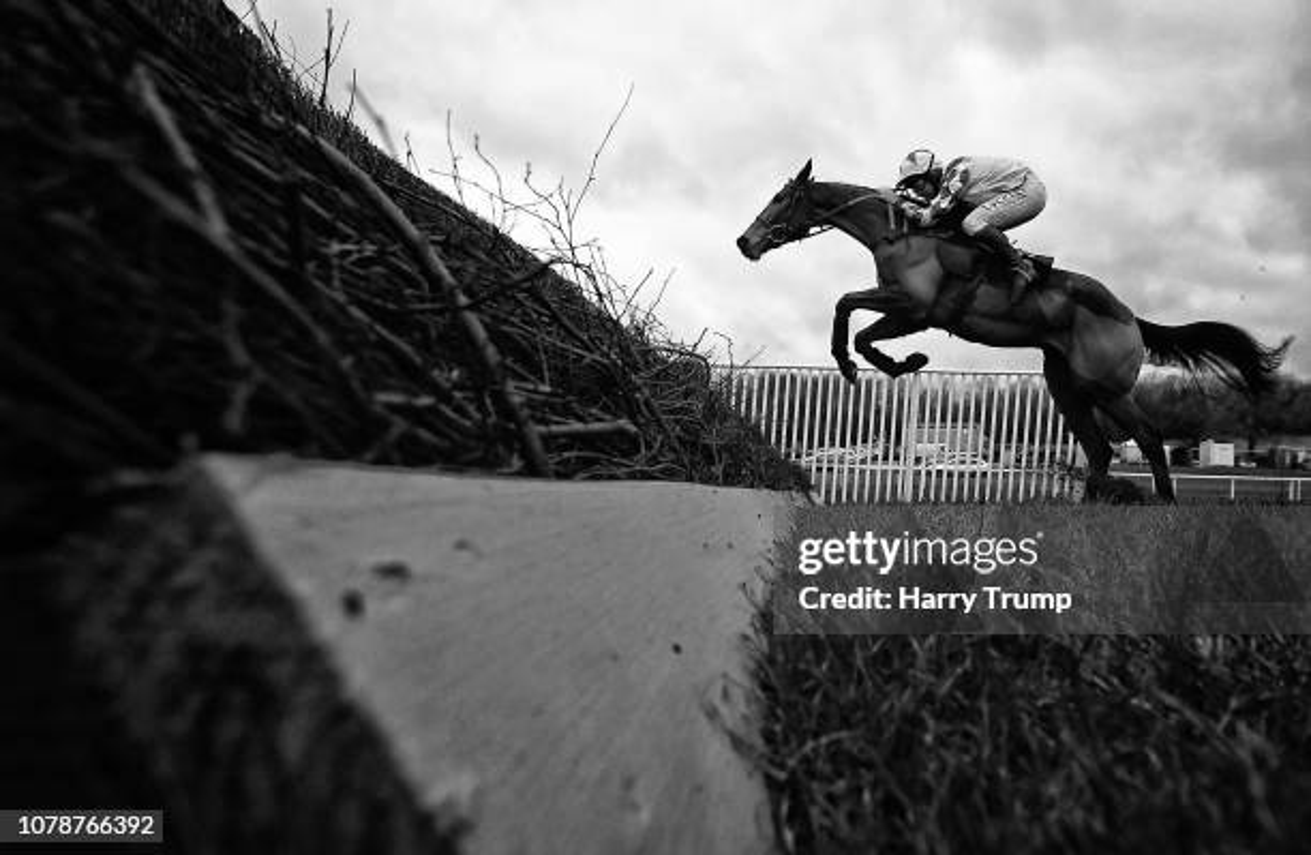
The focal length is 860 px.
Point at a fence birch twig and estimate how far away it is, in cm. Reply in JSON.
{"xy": [450, 292], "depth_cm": 144.2}
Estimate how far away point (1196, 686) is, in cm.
150.6
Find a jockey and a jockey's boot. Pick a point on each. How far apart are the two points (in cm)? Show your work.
Jockey: pixel (982, 193), depth: about 477.4 cm
Jockey's boot: pixel (1012, 260), depth: about 457.7 cm
Difference across the image: about 41.6 cm
Depth difference = 477.4 - 457.7 = 19.7 cm
Total distance = sqrt(difference across the image^2 + depth difference^2) = sqrt(41.6^2 + 19.7^2) = 46.0 cm
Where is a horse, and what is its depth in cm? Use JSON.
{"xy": [990, 316], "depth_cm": 472.3}
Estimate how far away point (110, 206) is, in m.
1.15
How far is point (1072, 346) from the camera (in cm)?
476.1
